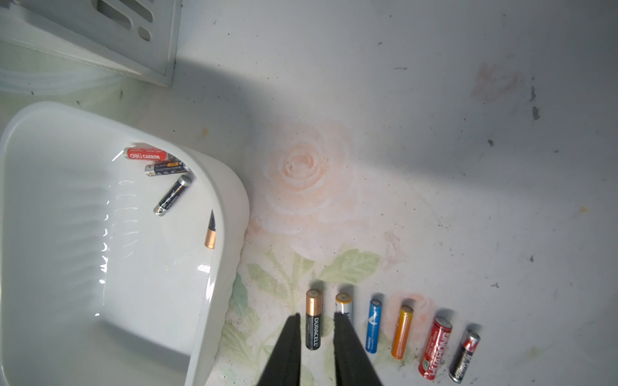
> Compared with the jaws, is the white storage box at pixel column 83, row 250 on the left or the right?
left
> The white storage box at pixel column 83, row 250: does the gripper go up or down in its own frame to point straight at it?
down
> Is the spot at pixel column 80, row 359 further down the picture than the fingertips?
yes
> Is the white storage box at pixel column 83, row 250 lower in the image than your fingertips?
no
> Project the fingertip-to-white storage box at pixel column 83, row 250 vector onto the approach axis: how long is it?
9.6 centimeters
